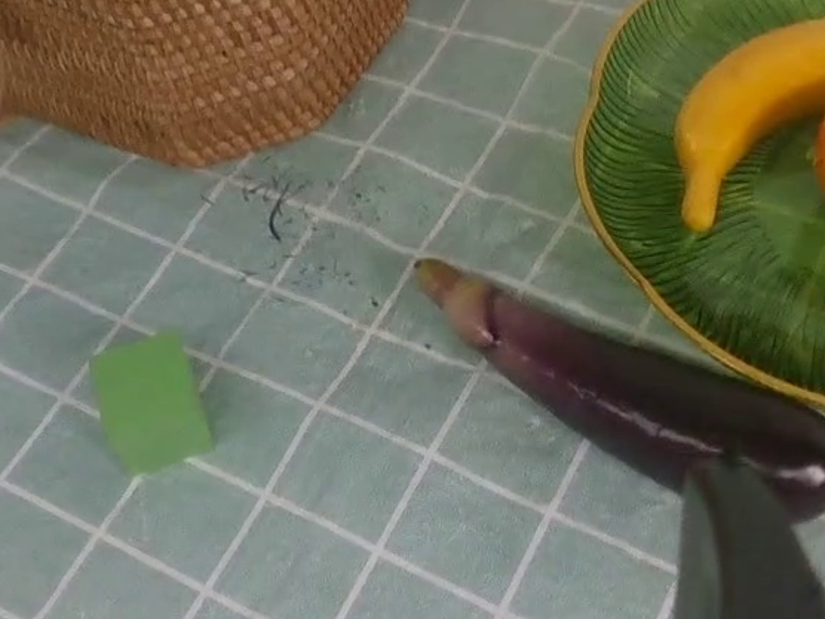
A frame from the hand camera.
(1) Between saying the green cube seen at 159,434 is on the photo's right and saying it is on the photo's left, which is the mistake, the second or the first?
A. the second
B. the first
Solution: B
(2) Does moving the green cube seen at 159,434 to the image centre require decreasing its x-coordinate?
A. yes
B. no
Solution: B
